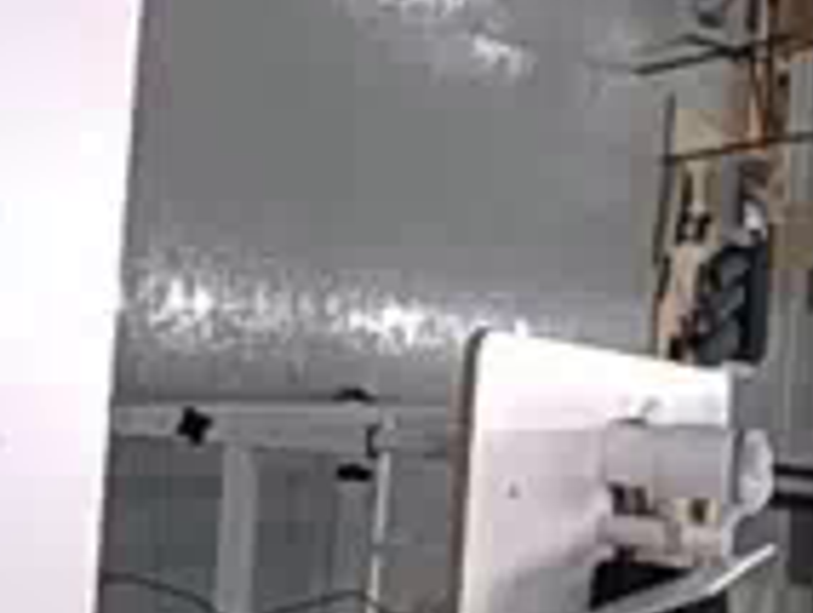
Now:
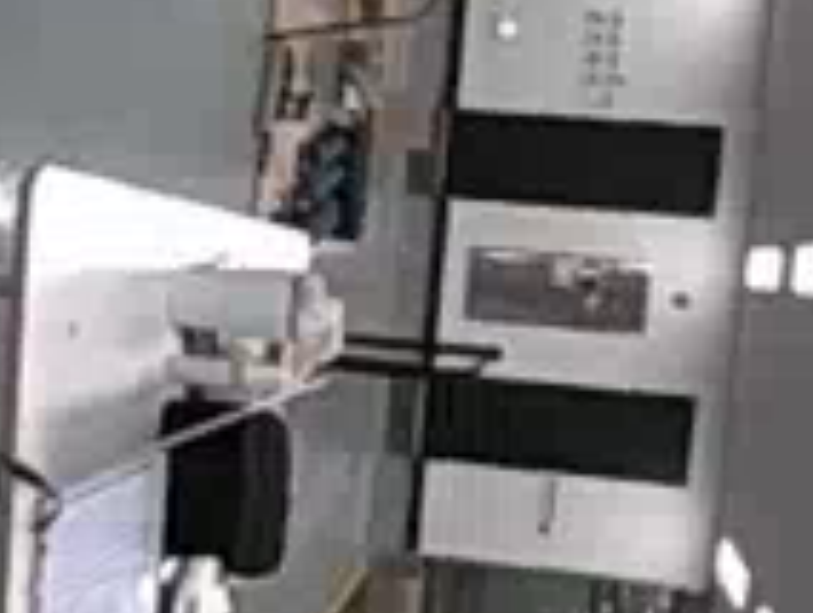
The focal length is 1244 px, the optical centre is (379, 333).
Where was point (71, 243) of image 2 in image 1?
[511, 408]
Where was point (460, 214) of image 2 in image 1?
out of view
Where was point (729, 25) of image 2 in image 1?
out of view
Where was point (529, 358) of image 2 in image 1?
out of view
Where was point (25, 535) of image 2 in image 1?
out of view
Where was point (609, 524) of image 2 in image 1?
out of view
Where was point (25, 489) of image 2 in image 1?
out of view
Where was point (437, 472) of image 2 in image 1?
out of view
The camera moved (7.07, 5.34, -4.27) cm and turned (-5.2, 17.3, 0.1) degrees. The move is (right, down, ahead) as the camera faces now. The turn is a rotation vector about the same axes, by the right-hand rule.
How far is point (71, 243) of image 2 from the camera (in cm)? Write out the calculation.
In image 1: (511, 408)
Lens distortion: small
Without the rotation = (511, 408) rotated by (5.2, -17.3, -0.1) degrees = (132, 294)
Disparity in x = 132 − 71 = 61 px
Pixels from centre = 132 − 379 = -247 px
Depth = (focal length × move right − pixels from centre × move ahead) ÷ disparity = (1244 × 7.07 − (-247) × (-4.27)) ÷ 61 = (8795.08 − 1054.69) ÷ 61 = 7740.39 ÷ 61 = 126.9 cm
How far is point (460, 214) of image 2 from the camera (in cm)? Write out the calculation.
In image 1: out of view, so can't triangulate
Depth by eye ≈ 1026.9 cm
